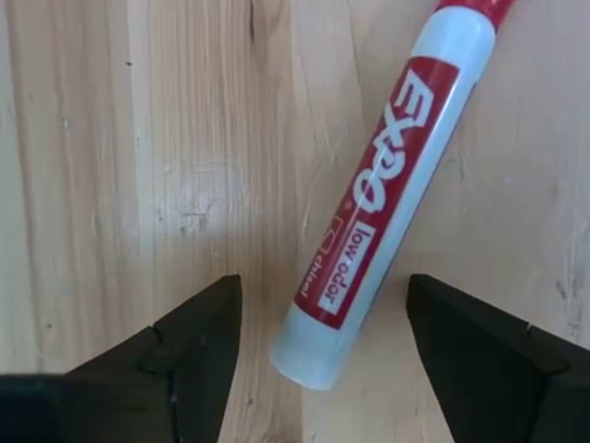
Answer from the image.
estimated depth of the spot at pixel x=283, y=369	10.2 cm
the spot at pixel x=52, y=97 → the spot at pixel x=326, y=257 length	8.7 cm
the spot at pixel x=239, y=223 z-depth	11.2 cm
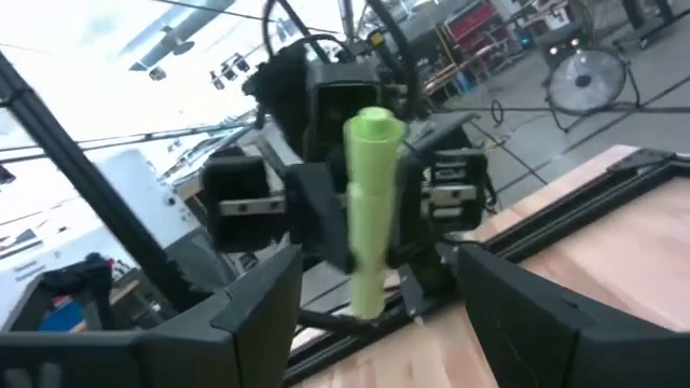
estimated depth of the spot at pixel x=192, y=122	409.2 cm
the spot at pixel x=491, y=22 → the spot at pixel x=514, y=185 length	278.0 cm
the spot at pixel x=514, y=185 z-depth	265.2 cm
